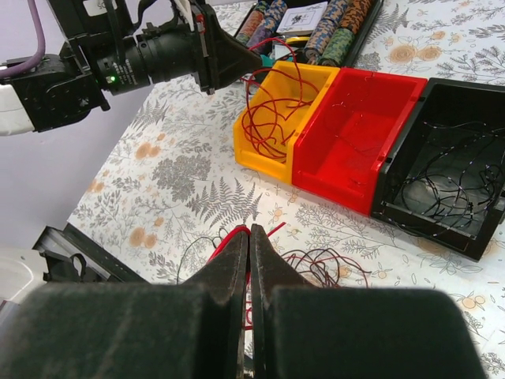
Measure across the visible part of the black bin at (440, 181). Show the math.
Actual size ≈ 18.0 cm
Edges: (424, 236), (486, 85)
Size in the image = √((486 − 424)² + (236 − 85)²) = 163 px
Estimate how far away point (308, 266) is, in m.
0.423
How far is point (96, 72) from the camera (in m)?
0.333
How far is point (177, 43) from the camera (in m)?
0.348
